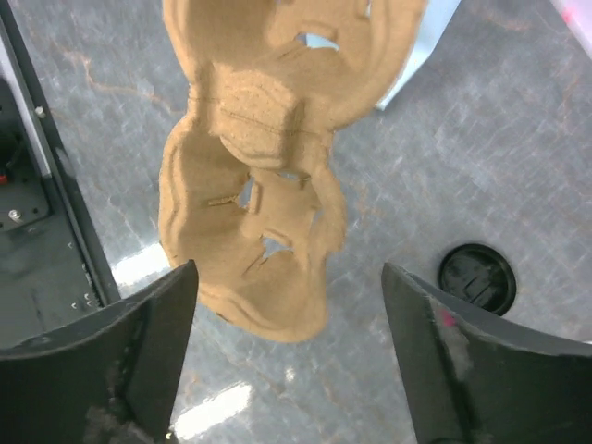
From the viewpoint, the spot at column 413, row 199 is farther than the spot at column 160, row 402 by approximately 35 cm.
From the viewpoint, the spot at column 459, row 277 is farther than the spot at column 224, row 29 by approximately 28 cm.
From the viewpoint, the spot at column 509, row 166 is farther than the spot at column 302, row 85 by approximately 34 cm.
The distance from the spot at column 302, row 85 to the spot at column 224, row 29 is 5 cm.
